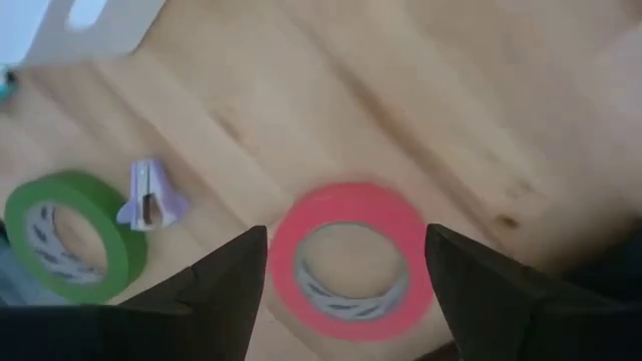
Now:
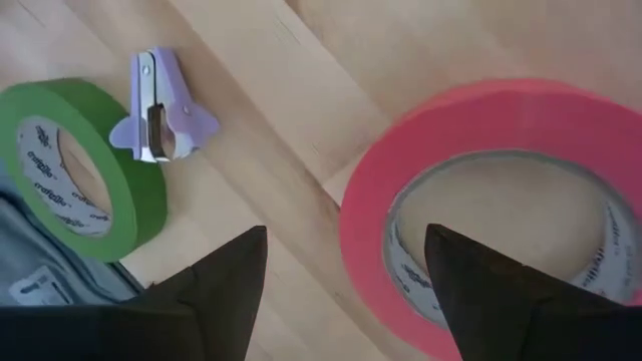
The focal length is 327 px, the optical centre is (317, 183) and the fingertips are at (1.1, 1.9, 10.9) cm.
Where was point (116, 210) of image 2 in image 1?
[111, 264]
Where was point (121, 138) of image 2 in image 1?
[124, 216]
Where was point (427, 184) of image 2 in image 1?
[316, 235]
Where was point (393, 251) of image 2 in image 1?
[301, 275]
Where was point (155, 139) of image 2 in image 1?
[146, 215]
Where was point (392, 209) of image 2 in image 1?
[295, 252]
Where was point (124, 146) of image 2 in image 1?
[126, 221]
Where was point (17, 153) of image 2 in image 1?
[23, 226]
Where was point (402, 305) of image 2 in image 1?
[309, 305]
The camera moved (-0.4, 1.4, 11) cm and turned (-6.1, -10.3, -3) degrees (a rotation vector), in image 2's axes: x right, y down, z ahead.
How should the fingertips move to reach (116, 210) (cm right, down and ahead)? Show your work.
Match in image 1: (111, 264)
Lens distortion: small
Without the rotation = (111, 264) rotated by (6.1, 10.3, 3) degrees = (186, 214)
Parallax in x = 186 - 116 = 70 px
Pixels from centre = 186 - 317 = -131 px
Depth = (focal length × move right - pixels from centre × move ahead) / parallax = (327 × (-0.4) - (-131) × 11) / 70 = (-130.8 - (-1441)) / 70 = 1310.2 / 70 = 18.7 cm
Right of the camera = (x - centre x) × depth / focal length = (116 - 317) × 18.7 / 327 = -11.5 cm
Down from the camera = (y - centre y) × depth / focal length = (210 - 183) × 18.7 / 327 = 1.5 cm
From the fingertips = (right, down, depth) - fingertips = (-11.5, 1.5, 18.7) - (1.1, 1.9, 10.9) = (-12.6, -0.4, 7.8) cm
Between the fingers? no
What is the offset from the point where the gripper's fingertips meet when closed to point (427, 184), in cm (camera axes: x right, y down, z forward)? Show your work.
Match in image 1: (316, 235)
Lens distortion: small
Without the rotation = (316, 235) rotated by (6.1, 10.3, 3) degrees = (373, 202)
Parallax in x = 373 - 427 = -54 px
Pixels from centre = 373 - 317 = 56 px
Depth = (focal length × move right - pixels from centre × move ahead) / parallax = (327 × (-0.4) - 56 × 11) / (-54) = (-130.8 - 616) / (-54) = -746.8 / (-54) = 13.8 cm
Right of the camera = (x - centre x) × depth / focal length = (427 - 317) × 13.8 / 327 = 4.6 cm
Down from the camera = (y - centre y) × depth / focal length = (184 - 183) × 13.8 / 327 = 0.0 cm
From the fingertips = (right, down, depth) - fingertips = (4.6, 0.0, 13.8) - (1.1, 1.9, 10.9) = (3.5, -1.9, 2.9) cm
Between the fingers? no
